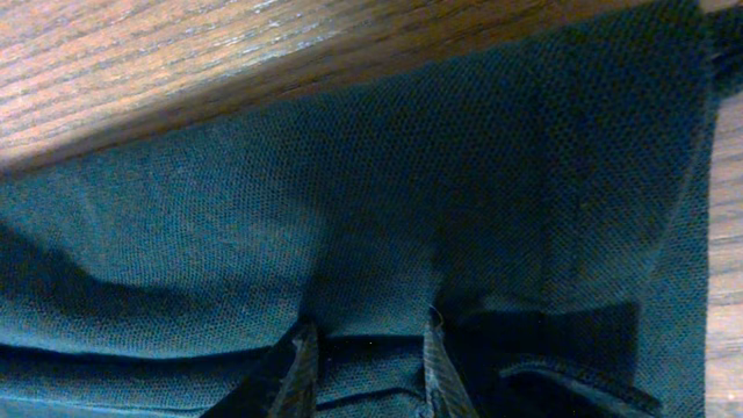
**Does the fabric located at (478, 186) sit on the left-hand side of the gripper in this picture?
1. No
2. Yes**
1.

